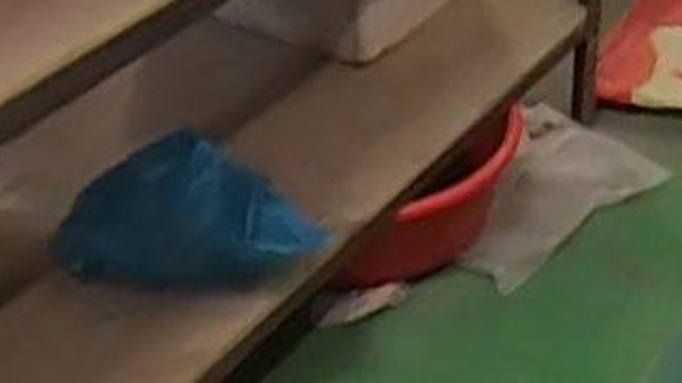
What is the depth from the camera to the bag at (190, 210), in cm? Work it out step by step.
Opposite edges: (55, 234), (328, 232)
Actual size parallel to the image plane ~ 27.4 cm
Size in the image = sqrt((328 - 55)**2 + (234 - 232)**2) = 273 px
Focal length ~ 1230 px
Distance from the camera = focal length * actual size / size in the image = 1230 * 27.4 / 273 = 123.5 cm
